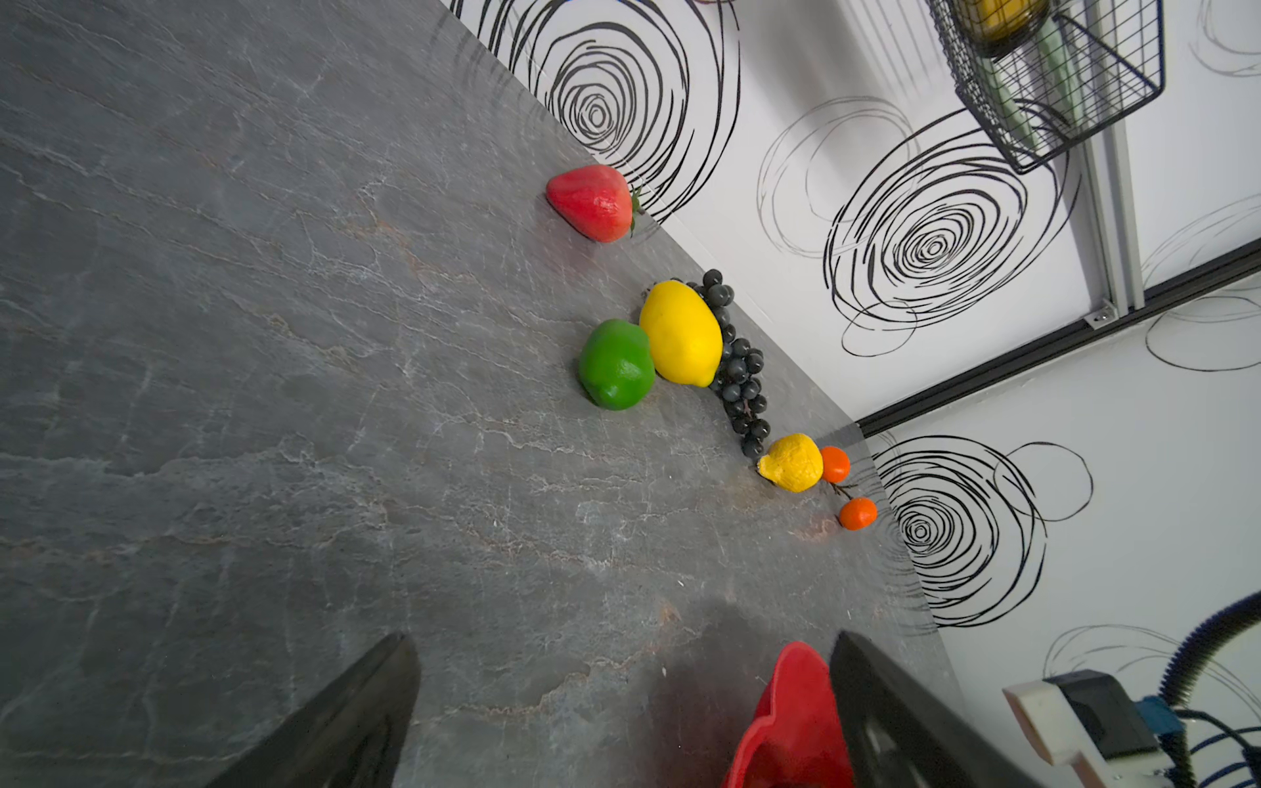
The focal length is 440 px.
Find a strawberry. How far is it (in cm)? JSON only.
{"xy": [588, 195], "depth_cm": 36.2}
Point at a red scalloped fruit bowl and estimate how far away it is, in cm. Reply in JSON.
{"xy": [790, 750], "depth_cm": 27.4}
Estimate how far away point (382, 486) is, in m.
0.18
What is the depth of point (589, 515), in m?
0.26
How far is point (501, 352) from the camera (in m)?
0.26
